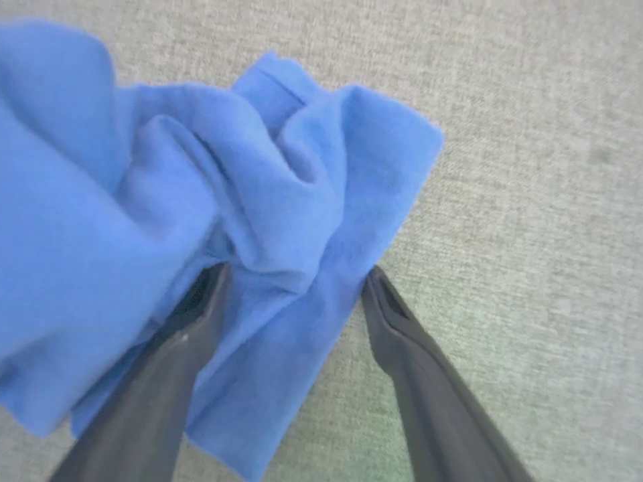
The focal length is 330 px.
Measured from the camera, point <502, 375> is 11 cm away.
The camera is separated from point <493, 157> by 11 cm.
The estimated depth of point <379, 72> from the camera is 11 cm.
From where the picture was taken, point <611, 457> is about 11 cm away.
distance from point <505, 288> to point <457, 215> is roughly 3 cm
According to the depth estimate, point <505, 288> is 11 cm from the camera.
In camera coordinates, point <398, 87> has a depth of 11 cm.
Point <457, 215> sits 11 cm from the camera.
